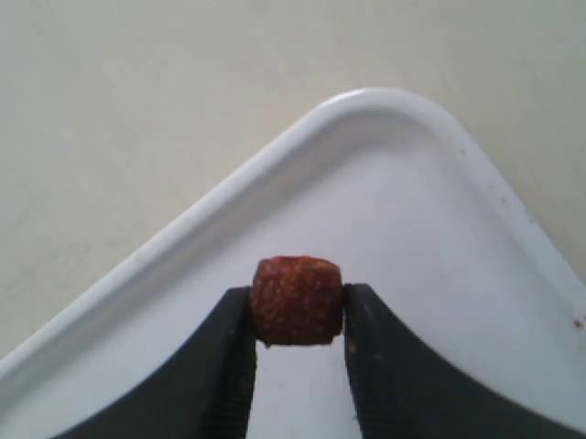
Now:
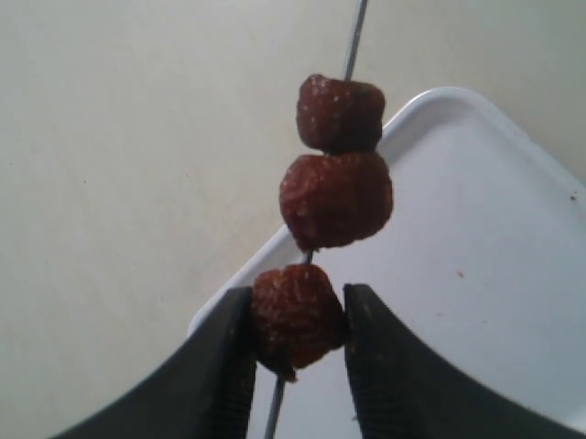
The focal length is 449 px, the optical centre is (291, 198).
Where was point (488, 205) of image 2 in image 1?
[432, 299]
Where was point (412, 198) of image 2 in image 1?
hidden
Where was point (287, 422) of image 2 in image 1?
out of view
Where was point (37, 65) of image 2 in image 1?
out of view
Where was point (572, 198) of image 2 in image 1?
[572, 318]
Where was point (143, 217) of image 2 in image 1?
out of view
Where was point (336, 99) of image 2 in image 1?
moved
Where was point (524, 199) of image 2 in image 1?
[491, 301]
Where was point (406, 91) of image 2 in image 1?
[320, 73]
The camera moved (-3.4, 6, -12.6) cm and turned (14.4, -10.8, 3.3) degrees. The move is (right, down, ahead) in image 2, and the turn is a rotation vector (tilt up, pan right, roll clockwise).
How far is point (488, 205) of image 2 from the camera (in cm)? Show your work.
Match in image 1: (432, 299)
Lens distortion: small
Corrected for the turn = (432, 299) rotated by (-14.4, 10.8, -3.3) degrees = (563, 430)
Disparity in y = 430 − 205 = 225 px
Pixels from centre = 430 − 198 = 232 px
Depth = (focal length × move down − pixels from centre × move ahead) / disparity = (449 × 6 − 232 × (-12.6)) / 225 = (2694 − (-2923.2)) / 225 = 5617.2 / 225 = 25.0 cm
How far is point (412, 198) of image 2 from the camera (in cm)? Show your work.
Match in image 1: hidden, so can't triangulate
Depth ≈ 26.8 cm
